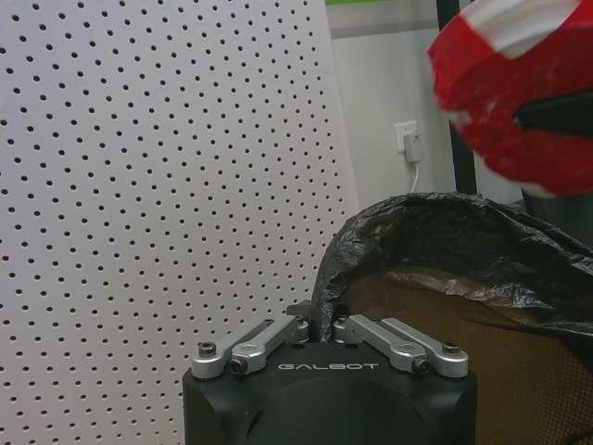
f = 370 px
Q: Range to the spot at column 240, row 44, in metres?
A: 0.368 metres.
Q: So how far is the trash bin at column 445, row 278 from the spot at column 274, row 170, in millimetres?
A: 212 millimetres.
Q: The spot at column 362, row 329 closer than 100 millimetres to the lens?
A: No.
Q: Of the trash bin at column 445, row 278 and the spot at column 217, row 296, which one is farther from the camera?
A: The spot at column 217, row 296.
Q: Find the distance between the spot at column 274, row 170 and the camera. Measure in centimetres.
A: 39.9 centimetres.
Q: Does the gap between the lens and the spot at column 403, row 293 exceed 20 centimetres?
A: Yes.
